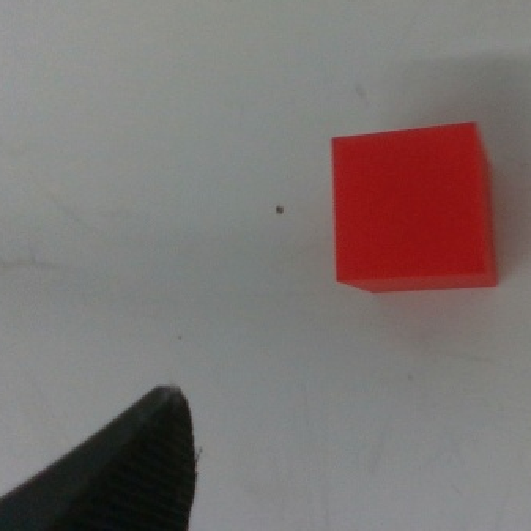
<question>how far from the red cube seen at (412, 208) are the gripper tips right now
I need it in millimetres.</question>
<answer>Distance is 115 mm.</answer>
